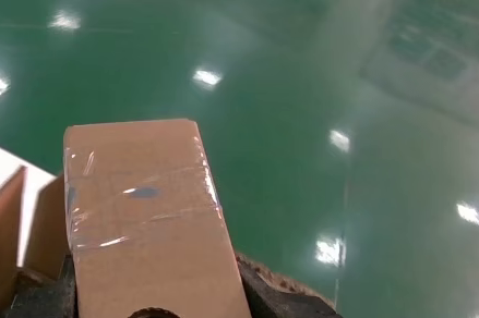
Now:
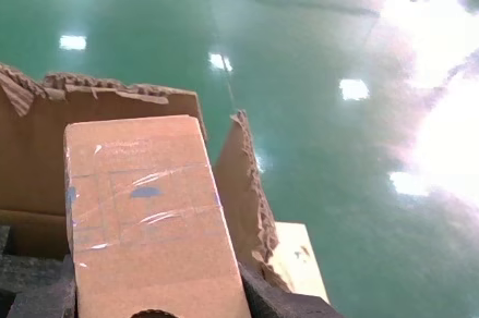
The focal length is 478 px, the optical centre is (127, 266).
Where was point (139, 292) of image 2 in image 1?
moved
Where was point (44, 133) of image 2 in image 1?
hidden
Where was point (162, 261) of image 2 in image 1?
moved
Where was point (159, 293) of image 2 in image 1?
moved
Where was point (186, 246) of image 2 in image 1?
moved
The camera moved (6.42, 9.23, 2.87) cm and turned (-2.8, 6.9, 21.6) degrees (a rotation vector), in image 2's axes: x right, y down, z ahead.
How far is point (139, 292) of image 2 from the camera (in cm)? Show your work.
Same point in image 1: it moved, so can't triangulate
Depth by eye ≈ 14.0 cm
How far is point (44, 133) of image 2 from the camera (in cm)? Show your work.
Same point in image 1: hidden, so can't triangulate
Depth by eye ≈ 39.3 cm
